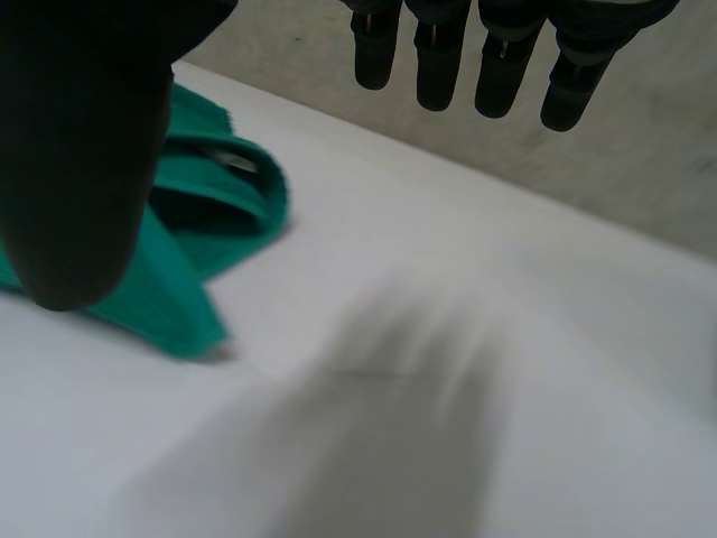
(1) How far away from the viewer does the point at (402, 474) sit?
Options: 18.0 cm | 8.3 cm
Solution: 18.0 cm
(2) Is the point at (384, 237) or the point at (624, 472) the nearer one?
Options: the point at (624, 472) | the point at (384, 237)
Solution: the point at (624, 472)
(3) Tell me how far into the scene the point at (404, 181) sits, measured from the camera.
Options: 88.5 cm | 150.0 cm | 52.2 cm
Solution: 52.2 cm
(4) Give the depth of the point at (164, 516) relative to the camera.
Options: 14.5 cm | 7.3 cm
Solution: 14.5 cm
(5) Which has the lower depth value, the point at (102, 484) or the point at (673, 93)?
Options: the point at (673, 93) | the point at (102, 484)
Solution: the point at (102, 484)
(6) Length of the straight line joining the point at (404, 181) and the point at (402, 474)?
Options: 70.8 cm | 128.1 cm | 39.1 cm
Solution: 39.1 cm
